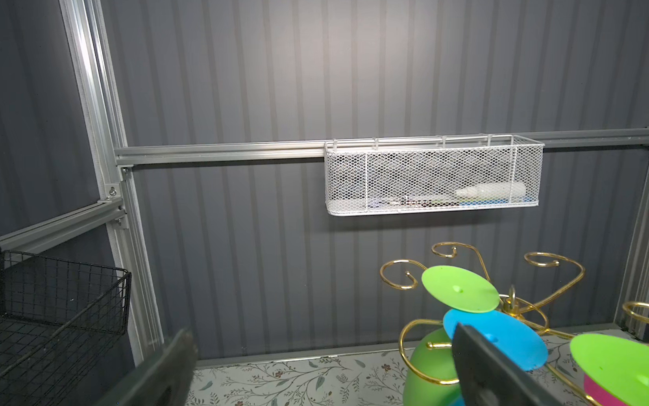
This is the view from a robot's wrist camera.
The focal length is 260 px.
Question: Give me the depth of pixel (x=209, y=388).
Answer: It's roughly 57.8 cm from the lens.

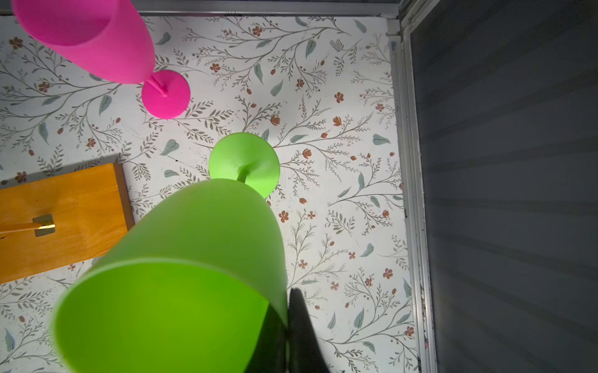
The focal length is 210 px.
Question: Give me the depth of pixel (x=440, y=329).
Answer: It's roughly 38.6 cm from the lens.

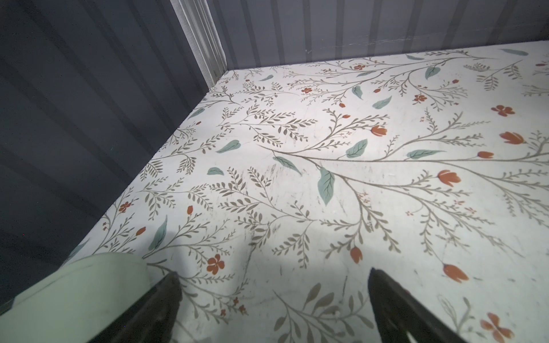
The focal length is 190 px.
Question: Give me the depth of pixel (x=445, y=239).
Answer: It's roughly 13.3 cm from the lens.

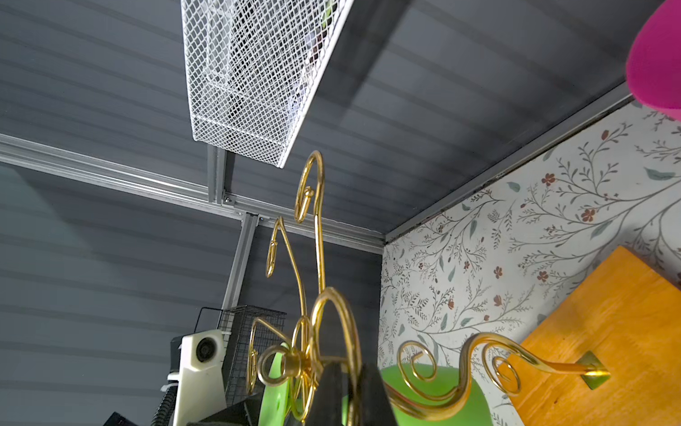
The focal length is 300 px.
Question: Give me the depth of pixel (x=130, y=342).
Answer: It's roughly 64.4 cm from the lens.

